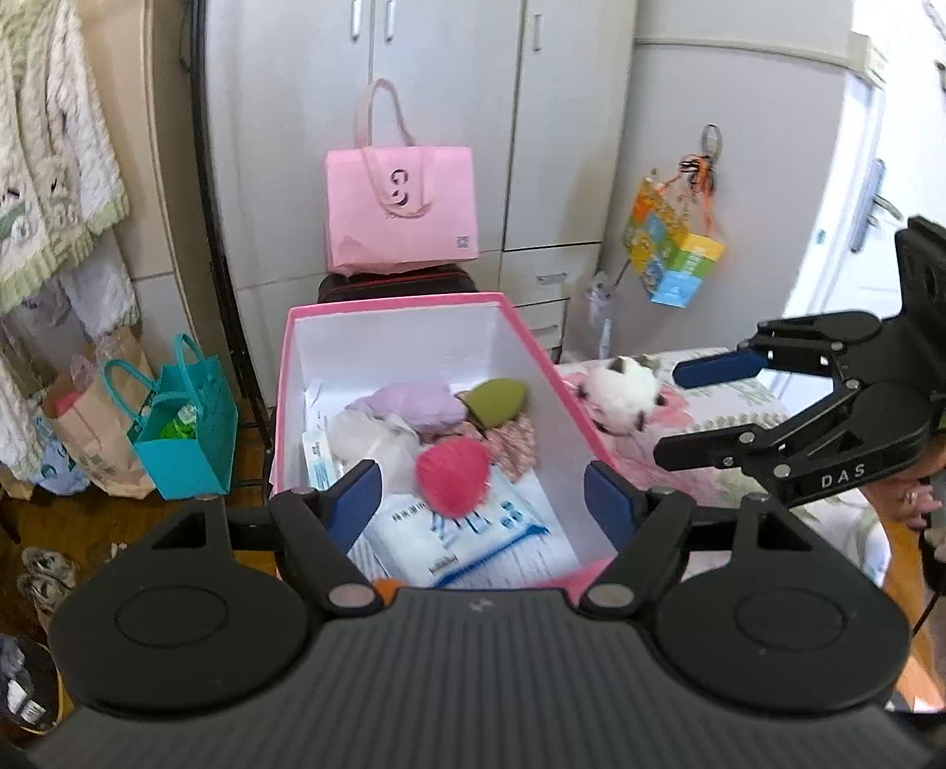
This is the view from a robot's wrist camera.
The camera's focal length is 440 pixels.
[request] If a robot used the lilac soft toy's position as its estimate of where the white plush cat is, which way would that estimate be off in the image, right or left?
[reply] left
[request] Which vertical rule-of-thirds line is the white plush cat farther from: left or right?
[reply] left
